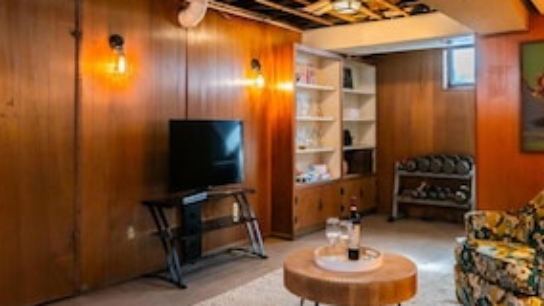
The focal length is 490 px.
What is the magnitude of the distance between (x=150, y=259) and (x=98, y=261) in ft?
1.72

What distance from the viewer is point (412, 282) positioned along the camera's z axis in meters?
2.67

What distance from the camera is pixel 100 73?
3.88 metres

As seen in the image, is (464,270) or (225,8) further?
(225,8)

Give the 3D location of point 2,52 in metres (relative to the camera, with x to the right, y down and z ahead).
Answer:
(-1.84, -0.69, 3.29)

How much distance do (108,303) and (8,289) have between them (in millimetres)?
683

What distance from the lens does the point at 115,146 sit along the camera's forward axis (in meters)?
4.04

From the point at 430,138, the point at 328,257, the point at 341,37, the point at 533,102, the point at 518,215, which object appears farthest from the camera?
the point at 430,138

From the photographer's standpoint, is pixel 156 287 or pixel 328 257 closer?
pixel 328 257

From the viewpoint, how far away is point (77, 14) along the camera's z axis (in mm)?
3697

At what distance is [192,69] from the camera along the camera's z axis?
4693 millimetres

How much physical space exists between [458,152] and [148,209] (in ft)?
14.9

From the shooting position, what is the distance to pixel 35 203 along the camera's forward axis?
350cm

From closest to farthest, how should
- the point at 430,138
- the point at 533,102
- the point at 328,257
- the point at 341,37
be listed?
the point at 328,257
the point at 533,102
the point at 341,37
the point at 430,138

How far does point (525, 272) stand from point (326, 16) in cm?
358

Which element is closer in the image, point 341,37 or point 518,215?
point 518,215

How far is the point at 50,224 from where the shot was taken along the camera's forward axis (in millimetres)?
3594

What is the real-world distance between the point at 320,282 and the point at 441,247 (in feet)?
10.6

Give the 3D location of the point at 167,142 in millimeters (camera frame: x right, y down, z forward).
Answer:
(-964, -98, 4444)

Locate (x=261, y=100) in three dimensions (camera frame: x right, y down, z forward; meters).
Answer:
(-0.13, -0.61, 5.58)

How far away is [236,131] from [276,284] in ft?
5.02

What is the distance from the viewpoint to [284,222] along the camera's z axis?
568cm

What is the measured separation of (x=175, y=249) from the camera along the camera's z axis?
13.8 ft
